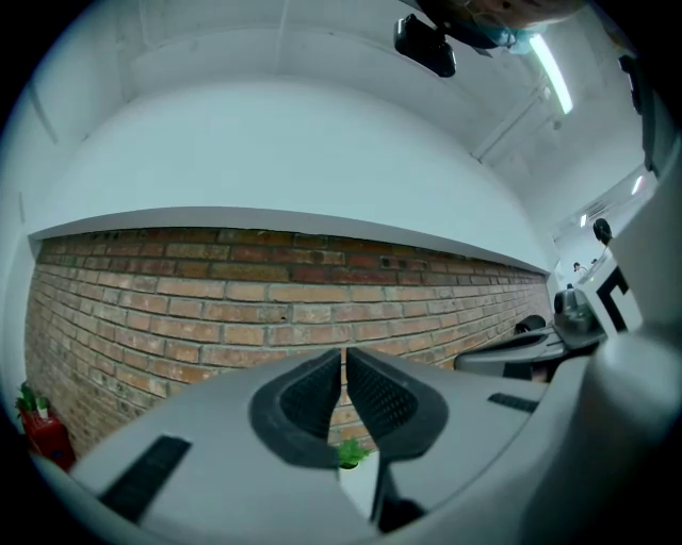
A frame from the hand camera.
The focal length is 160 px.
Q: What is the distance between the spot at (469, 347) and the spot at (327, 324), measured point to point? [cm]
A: Roughly 62 centimeters
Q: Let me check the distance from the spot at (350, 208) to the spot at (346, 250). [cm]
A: Roughly 15 centimeters
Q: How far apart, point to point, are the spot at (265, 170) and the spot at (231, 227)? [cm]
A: Roughly 18 centimeters
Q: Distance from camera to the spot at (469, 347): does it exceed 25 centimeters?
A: Yes
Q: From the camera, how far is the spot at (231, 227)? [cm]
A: Roughly 39 centimeters
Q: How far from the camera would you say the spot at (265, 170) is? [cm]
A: Roughly 37 centimeters
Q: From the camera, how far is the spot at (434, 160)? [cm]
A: Roughly 73 centimeters
